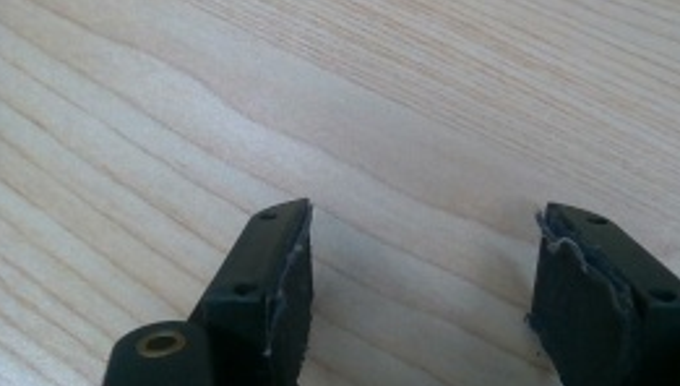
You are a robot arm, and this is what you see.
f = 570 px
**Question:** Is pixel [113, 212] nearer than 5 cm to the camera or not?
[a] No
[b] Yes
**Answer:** [a] No

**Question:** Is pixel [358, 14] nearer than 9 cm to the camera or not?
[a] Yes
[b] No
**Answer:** [b] No

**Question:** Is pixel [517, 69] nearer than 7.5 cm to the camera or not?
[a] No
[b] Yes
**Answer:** [a] No

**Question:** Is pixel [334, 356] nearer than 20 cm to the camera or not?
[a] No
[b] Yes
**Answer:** [b] Yes

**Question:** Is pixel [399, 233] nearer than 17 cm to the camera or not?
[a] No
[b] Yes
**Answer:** [b] Yes

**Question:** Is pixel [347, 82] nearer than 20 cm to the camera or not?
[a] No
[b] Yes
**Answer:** [b] Yes

